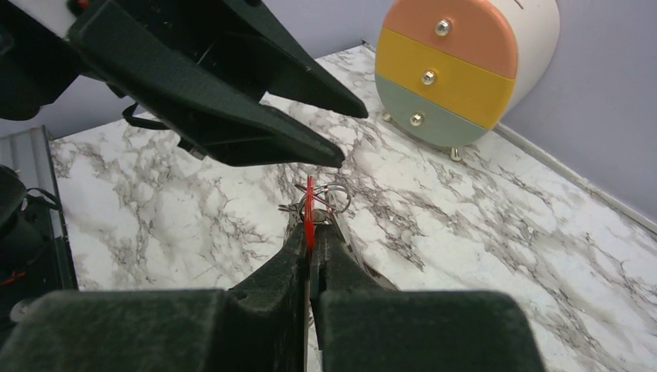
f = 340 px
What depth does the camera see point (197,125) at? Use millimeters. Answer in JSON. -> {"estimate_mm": 178}
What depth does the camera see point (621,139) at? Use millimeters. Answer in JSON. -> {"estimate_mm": 508}
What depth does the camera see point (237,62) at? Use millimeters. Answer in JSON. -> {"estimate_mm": 191}
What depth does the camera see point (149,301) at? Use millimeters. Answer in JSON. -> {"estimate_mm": 33}
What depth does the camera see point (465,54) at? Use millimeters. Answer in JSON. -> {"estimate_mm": 454}
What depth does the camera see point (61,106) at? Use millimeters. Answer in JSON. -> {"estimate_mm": 606}
